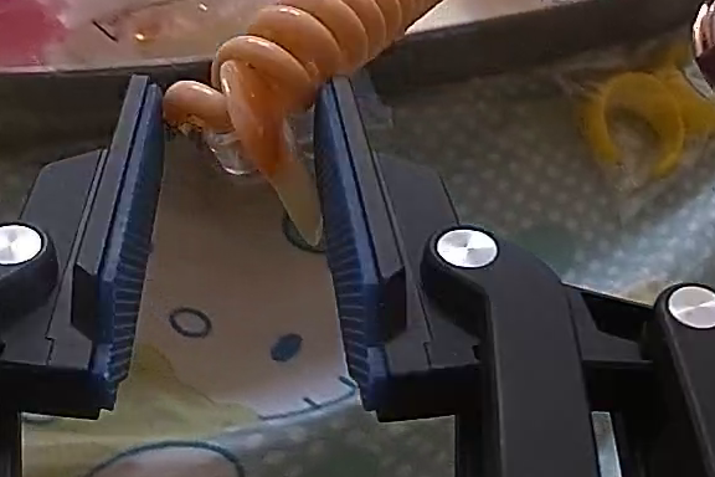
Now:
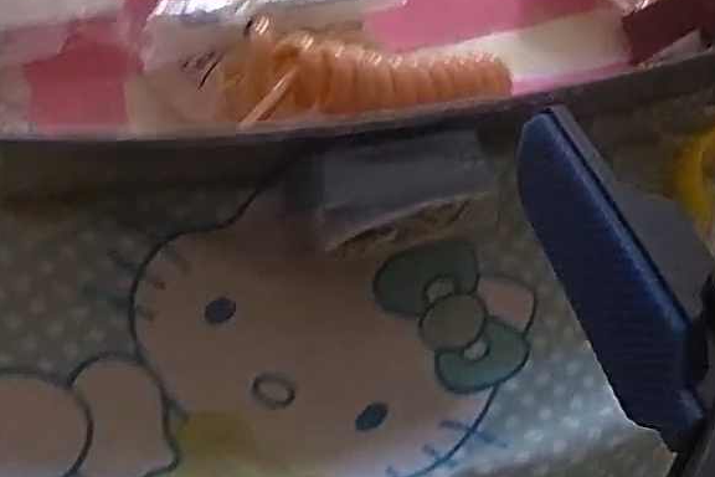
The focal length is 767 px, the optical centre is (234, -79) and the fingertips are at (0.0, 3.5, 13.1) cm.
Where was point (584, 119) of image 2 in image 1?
[490, 73]
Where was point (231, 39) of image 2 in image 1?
out of view
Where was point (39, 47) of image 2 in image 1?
out of view
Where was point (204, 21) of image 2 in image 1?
out of view
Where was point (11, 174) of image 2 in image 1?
out of view
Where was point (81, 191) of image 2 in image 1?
[5, 141]
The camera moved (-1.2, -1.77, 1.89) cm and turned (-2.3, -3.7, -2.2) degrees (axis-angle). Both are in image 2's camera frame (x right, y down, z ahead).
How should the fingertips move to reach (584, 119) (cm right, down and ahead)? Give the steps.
Match in image 1: (490, 73)
Lens distortion: too large to triangulate
Depth by eye ≈ 19.7 cm
Right of the camera ≈ 10.0 cm
Down from the camera ≈ 5.7 cm
Offset = (right, down, depth) − fingertips = (10.0, 5.7, 19.7) − (0.0, 3.5, 13.1) = (10.0, 2.2, 6.6) cm
Between the fingers? no
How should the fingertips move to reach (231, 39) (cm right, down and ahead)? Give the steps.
Match in image 1: out of view, so can't triangulate
Depth by eye ≈ 18.4 cm
Right of the camera = (x − centre x) × depth / focal length = (231 − 234) × 18.4 / 767 = -0.1 cm
Down from the camera = (y − centre y) × depth / focal length = (39 − (-79)) × 18.4 / 767 = 2.8 cm
Offset = (right, down, depth) − fingertips = (-0.1, 2.8, 18.4) − (0.0, 3.5, 13.1) = (-0.1, -0.7, 5.3) cm
Between the fingers? no
